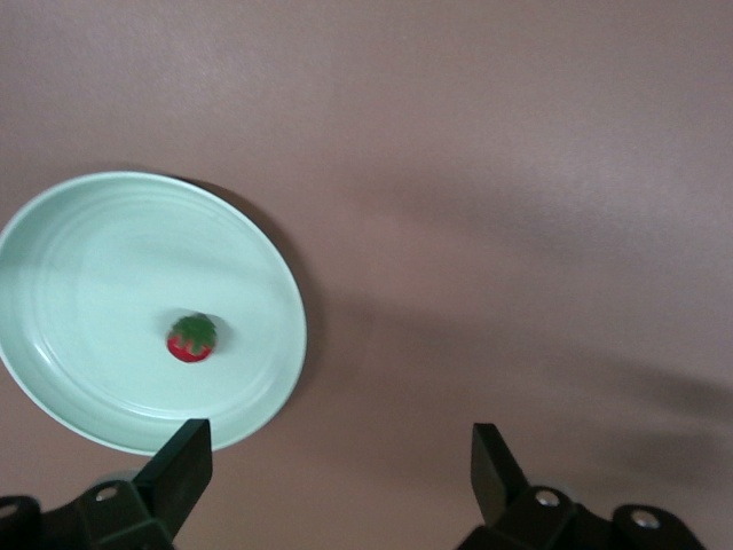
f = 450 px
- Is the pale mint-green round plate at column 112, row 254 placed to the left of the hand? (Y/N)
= Y.
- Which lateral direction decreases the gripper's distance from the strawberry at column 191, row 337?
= left
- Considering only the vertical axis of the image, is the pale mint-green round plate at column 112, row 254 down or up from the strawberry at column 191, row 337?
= up
